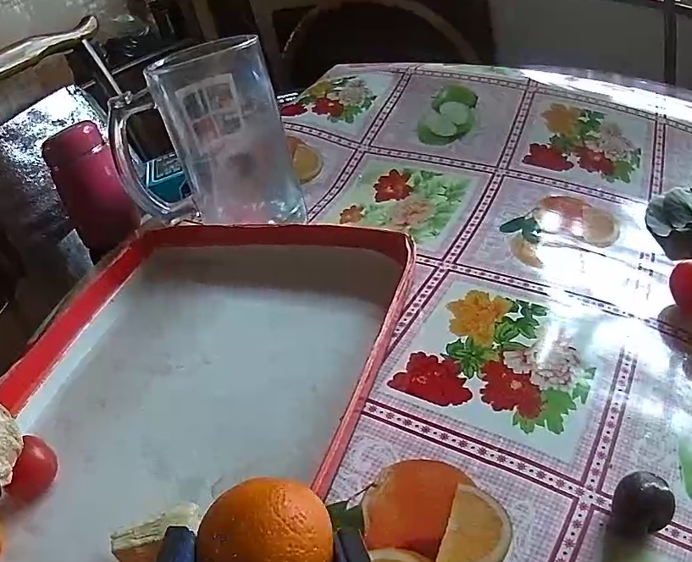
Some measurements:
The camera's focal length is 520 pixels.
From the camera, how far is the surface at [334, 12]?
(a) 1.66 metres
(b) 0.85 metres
(a) 1.66 metres
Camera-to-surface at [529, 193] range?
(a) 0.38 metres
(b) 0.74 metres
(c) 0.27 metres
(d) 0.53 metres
(a) 0.38 metres
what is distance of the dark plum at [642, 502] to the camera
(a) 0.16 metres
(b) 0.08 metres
(a) 0.16 metres
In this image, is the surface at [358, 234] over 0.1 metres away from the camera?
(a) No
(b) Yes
(b) Yes
